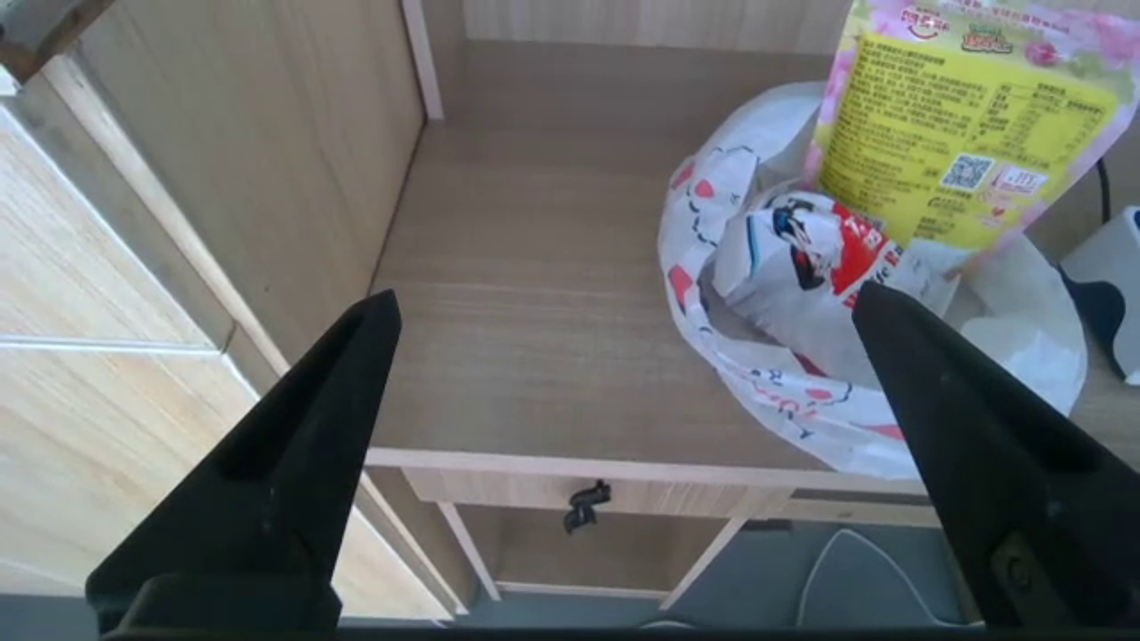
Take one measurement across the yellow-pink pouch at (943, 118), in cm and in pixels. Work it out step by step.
Actual span ≈ 16.4 cm
Opposite edges: (828, 87), (1096, 161)
Span in the image = √((1096 − 828)² + (161 − 87)²) = 278 px
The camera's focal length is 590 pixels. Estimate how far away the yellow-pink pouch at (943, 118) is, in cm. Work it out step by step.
Depth = focal length × actual span / span in the image = 590 × 16.4 / 278 = 34.8 cm
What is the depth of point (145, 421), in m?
0.348
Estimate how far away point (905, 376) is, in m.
0.109
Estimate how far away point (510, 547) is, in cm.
90.7
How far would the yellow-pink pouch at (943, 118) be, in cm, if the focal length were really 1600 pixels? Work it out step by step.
Depth = focal length × actual span / span in the image = 1600 × 16.4 / 278 = 94.4 cm
